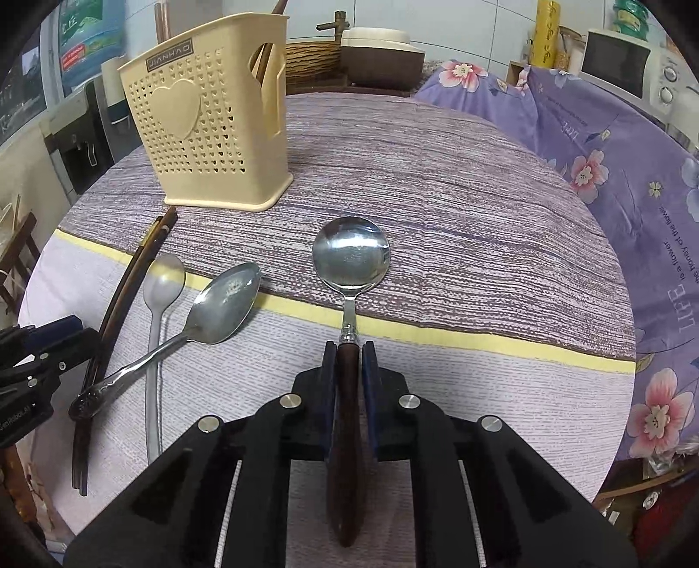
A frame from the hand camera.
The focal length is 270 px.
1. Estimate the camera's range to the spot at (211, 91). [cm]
Around 12.5 centimetres.
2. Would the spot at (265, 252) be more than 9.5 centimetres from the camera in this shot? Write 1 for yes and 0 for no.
1
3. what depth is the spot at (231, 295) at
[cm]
Its depth is about 13.4 centimetres.
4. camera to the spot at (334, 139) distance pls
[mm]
Roughly 302 millimetres from the viewpoint.
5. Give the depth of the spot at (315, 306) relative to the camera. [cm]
14.8 centimetres or so.
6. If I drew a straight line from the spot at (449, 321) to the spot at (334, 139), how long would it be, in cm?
Somewhere around 26.8 centimetres.
